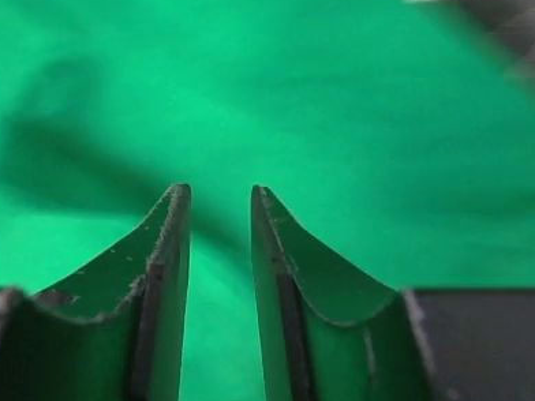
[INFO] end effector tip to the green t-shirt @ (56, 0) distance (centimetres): 12.0
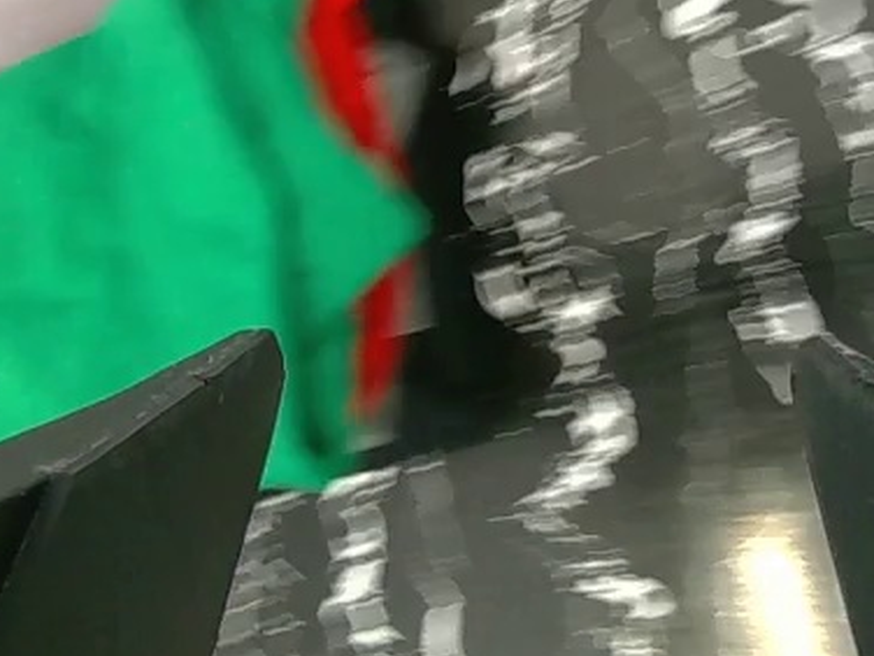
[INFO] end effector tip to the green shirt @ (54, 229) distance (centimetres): 28.4
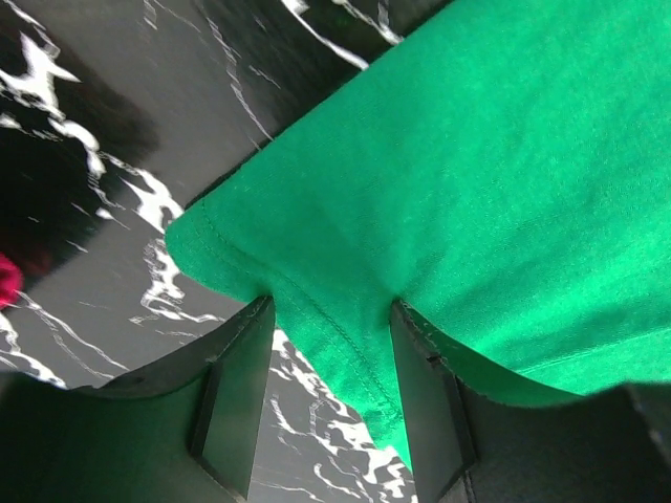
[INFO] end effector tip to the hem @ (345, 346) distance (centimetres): 2.7
